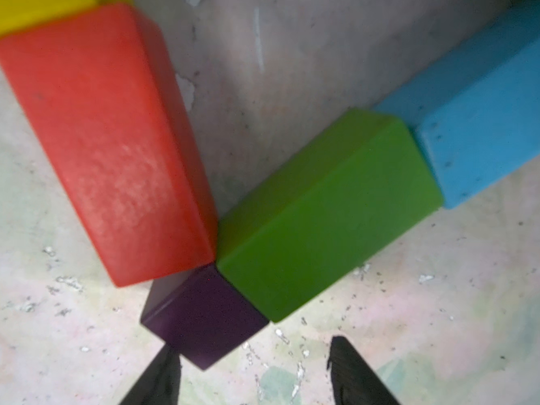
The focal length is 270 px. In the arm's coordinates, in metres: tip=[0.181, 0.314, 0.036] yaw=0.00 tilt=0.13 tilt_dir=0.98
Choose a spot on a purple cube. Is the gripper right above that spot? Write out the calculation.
Purple cube: at (204, 316)
Going straight down, the gripper lands at: (245, 295)
Gap right in the image ≈ -0.014 m
Gap up in the image ≈ 0.017 m, ignoring height (the point only appears below the landing spot because of the viewpoint)
Image right, in the arm's axes = (cos(yaw), sin(yaw)) = (cos(0.00), sin(0.00)) = (1.000, 0.000)
Image up, in the arm's axes = (-sin(yaw), cos(yaw)) = (0.000, 1.000)
Move = gap right · image right + gap up · image up = -0.014 · (1.000, 0.000) + 0.017 · (0.000, 1.000) = (-0.014, 0.017) m
Target = tip + move = (0.181, 0.314) + (-0.014, 0.017) = (0.167, 0.331) m
Length of the move = √((-0.014)² + 0.017²) = 0.022 m
Lined up (within 0.02 m)? 0.022 ≥ 0.02, so no
